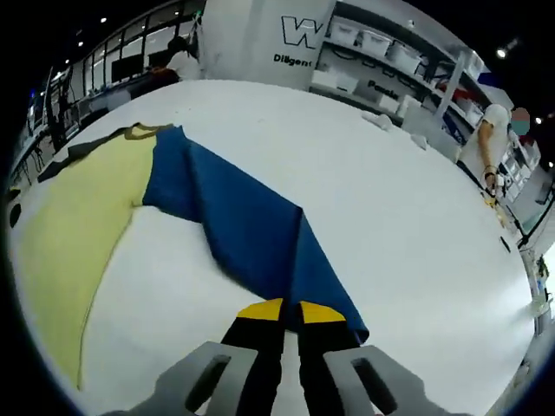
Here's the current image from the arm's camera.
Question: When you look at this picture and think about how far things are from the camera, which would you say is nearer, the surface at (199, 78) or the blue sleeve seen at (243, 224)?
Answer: The blue sleeve seen at (243, 224).

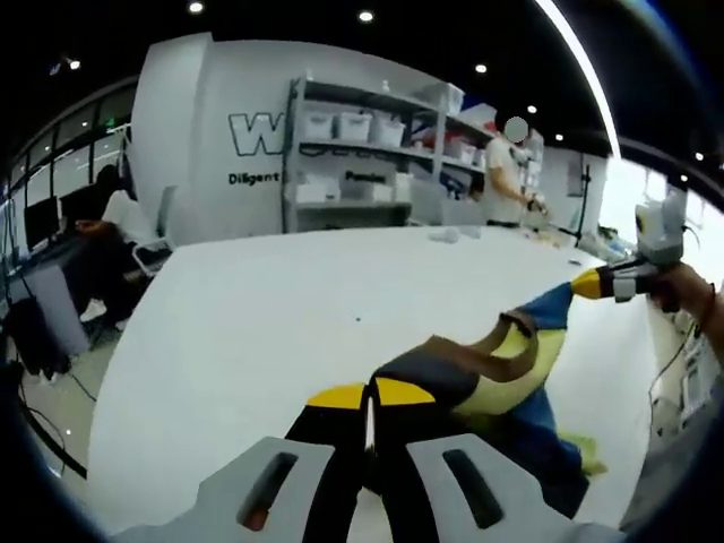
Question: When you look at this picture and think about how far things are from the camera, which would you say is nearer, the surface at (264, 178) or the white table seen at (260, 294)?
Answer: The white table seen at (260, 294).

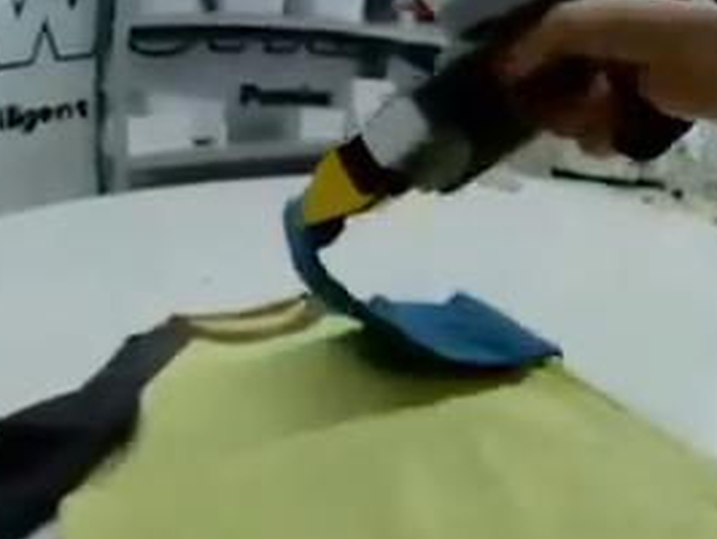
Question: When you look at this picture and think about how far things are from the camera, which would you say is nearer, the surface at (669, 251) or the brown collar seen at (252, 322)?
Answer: The brown collar seen at (252, 322).

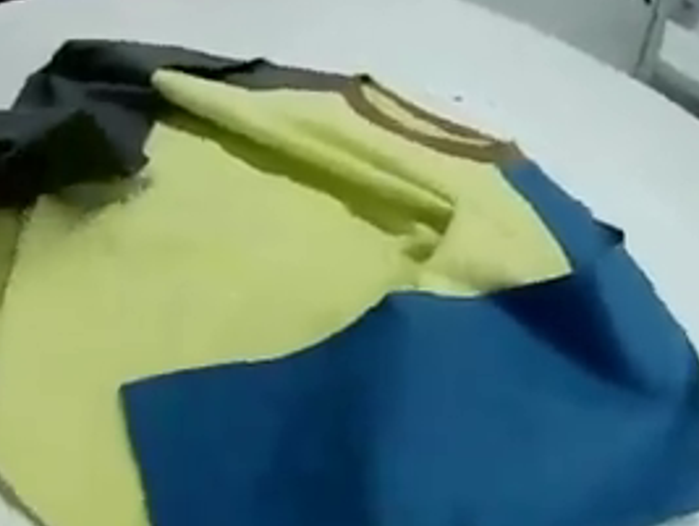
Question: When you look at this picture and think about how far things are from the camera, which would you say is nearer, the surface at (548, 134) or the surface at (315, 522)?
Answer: The surface at (315, 522).

